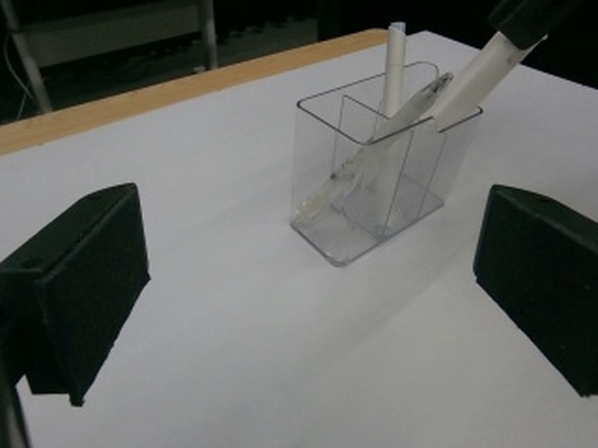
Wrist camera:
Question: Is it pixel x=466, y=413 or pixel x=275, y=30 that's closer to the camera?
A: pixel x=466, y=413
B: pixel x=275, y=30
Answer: A

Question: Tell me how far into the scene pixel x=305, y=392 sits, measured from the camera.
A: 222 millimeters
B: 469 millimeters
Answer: A

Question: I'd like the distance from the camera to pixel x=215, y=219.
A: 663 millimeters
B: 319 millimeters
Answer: B

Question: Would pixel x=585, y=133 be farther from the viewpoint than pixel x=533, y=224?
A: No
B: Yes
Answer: B

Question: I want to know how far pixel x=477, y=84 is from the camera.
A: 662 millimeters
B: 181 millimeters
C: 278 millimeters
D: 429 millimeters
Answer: C

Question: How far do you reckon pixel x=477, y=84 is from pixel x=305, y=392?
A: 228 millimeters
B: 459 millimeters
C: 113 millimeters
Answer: A

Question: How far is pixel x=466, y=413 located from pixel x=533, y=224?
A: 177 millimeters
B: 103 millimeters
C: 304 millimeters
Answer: A

